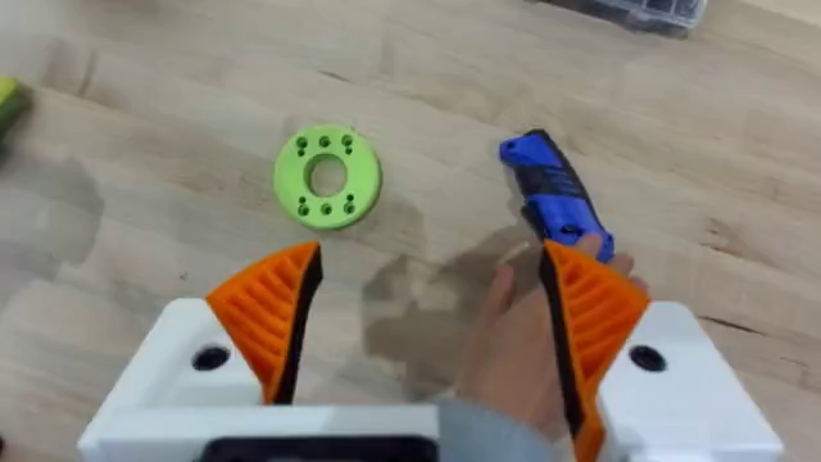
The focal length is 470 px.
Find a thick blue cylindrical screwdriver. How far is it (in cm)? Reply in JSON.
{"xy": [552, 204], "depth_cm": 35.2}
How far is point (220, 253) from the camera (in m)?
0.400
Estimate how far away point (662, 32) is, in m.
0.404
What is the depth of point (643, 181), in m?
0.415
